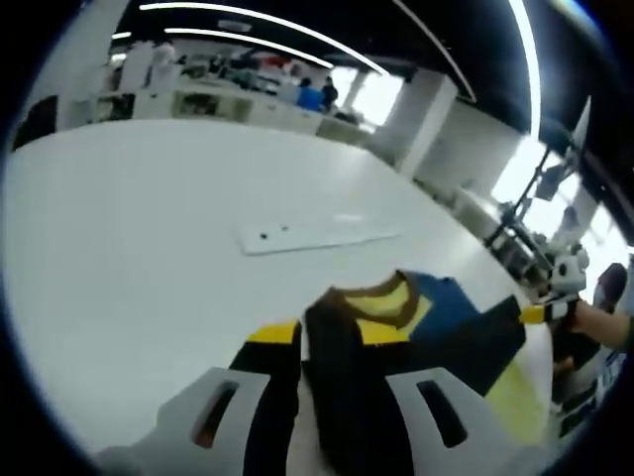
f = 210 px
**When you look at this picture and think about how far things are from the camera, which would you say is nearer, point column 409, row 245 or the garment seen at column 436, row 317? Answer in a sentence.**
Comparing how far point column 409, row 245 and the garment seen at column 436, row 317 are from the camera, the nearer is the garment seen at column 436, row 317.

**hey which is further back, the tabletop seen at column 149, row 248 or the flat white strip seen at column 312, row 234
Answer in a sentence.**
In terms of distance to the camera, between the tabletop seen at column 149, row 248 and the flat white strip seen at column 312, row 234 the larger belongs to the flat white strip.

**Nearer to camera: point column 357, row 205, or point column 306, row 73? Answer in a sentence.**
Between point column 357, row 205 and point column 306, row 73, the one more in the foreground is point column 357, row 205.

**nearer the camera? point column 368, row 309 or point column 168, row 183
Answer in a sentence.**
In the comparison between point column 368, row 309 and point column 168, row 183, the closer to the camera is point column 368, row 309.

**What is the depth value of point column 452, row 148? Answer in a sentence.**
In camera coordinates, point column 452, row 148 has a depth of 3695 millimetres.

